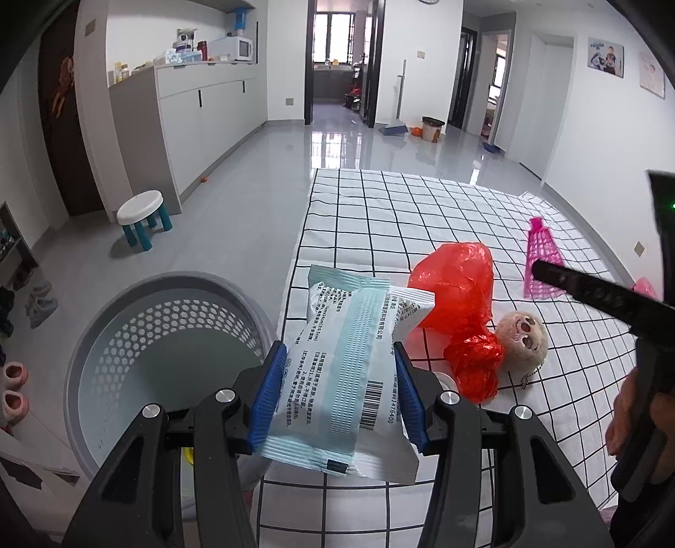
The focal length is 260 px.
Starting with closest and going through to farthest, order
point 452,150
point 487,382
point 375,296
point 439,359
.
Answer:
point 375,296 → point 487,382 → point 439,359 → point 452,150

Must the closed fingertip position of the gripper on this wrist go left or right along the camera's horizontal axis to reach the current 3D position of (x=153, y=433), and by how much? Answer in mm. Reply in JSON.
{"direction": "left", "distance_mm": 53}

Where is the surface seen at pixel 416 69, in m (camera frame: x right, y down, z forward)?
(0.883, -2.394, 2.086)

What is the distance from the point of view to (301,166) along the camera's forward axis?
1.71m

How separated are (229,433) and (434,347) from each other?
22.5 cm

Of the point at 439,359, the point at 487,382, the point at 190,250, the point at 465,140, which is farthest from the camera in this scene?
the point at 465,140

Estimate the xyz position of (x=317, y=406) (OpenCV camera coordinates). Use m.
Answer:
(-0.008, 0.049, 0.093)

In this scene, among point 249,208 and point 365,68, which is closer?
point 249,208

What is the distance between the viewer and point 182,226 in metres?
1.14

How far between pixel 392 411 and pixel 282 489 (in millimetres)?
134

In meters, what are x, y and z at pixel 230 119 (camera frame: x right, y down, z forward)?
(-0.867, -1.304, 1.646)

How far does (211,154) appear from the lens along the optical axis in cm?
150.5

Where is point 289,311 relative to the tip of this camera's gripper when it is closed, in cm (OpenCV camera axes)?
(-5.0, -0.5, 13.1)

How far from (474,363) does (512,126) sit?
3.91 metres

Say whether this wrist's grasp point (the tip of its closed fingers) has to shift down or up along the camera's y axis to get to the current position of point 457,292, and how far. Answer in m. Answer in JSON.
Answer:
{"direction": "up", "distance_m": 0.026}

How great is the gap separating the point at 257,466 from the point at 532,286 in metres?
0.26

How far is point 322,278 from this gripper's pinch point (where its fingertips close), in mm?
40

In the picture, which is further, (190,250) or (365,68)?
(365,68)

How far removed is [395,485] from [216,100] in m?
2.05

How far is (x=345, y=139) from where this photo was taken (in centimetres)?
231.9

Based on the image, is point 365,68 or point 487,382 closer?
point 487,382

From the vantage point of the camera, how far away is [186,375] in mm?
343

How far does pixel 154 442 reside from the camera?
4.7 centimetres

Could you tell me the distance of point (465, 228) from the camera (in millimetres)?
407

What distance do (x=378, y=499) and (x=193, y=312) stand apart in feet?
0.97

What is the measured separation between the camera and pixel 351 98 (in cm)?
370.9

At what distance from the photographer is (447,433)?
0.202 feet
